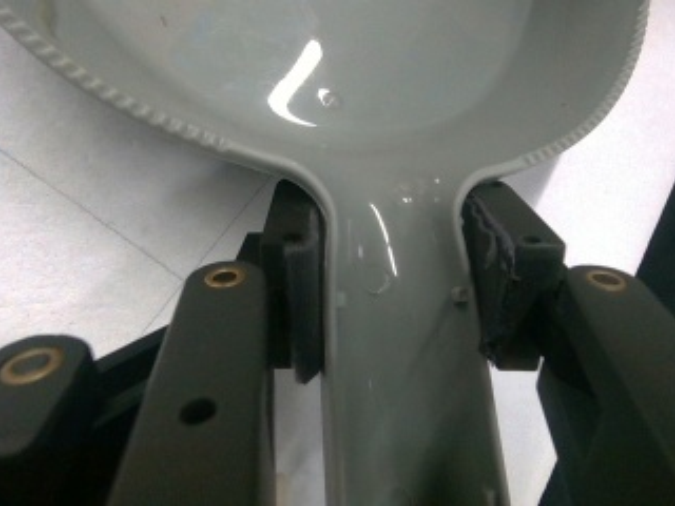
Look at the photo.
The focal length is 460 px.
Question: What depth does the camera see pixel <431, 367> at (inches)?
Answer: roughly 3.3 inches

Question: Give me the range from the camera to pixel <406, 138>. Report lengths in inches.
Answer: roughly 4.6 inches

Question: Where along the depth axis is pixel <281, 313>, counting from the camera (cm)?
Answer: roughly 8.3 centimeters

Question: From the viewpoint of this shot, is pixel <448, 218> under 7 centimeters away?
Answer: nope

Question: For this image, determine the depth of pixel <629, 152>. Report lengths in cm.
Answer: roughly 15.1 centimeters

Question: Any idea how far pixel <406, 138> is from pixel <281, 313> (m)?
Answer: roughly 0.060 meters

